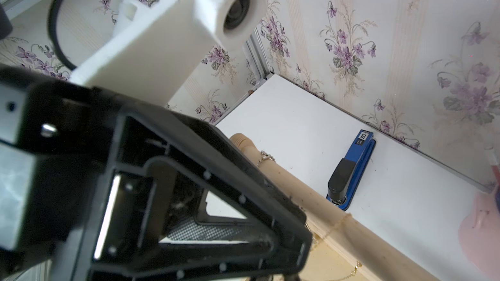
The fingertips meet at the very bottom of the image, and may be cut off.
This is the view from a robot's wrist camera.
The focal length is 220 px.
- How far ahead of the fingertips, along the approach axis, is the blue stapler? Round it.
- 24 centimeters.
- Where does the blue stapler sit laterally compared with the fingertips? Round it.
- Right by 12 centimeters.
